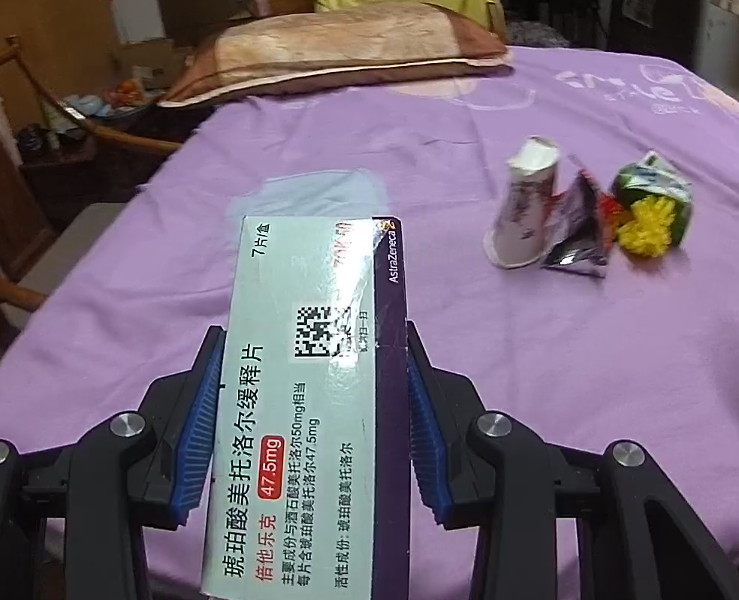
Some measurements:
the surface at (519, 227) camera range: 33.1 cm
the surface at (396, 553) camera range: 8.6 cm
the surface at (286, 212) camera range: 42.5 cm
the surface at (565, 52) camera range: 78.3 cm
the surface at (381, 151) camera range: 51.1 cm
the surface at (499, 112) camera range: 58.7 cm
